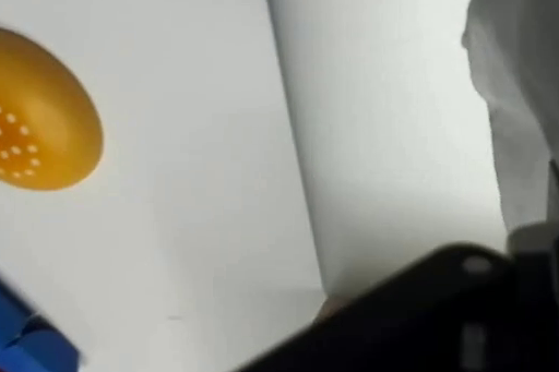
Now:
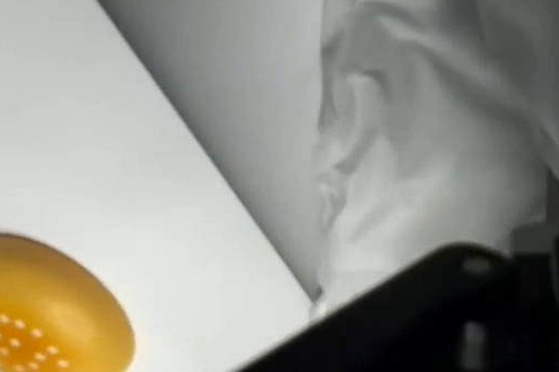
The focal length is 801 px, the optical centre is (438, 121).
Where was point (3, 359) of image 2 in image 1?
out of view
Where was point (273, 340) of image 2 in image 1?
[232, 201]
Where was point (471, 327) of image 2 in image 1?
on the gripper
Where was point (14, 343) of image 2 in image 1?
out of view
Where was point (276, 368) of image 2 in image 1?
on the gripper
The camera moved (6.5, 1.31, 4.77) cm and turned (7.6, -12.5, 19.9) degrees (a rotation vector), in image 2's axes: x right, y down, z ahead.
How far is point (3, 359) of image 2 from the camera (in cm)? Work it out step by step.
Same point in image 1: out of view, so can't triangulate
Depth: about 28.6 cm
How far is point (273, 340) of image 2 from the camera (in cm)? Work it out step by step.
Same point in image 1: (232, 201)
Lens distortion: small
Without the rotation = (232, 201) rotated by (-7.6, 12.5, -19.9) degrees = (462, 341)
Parallax in x = 462 - 273 = 189 px
Pixels from centre = 462 - 438 = 24 px
Depth = (focal length * move right - pixels from centre * move ahead) / parallax = (801 * 6.5 - 24 * 4.77) / 189 = (5206.5 - 114.48) / 189 = 5092.02 / 189 = 26.9 cm
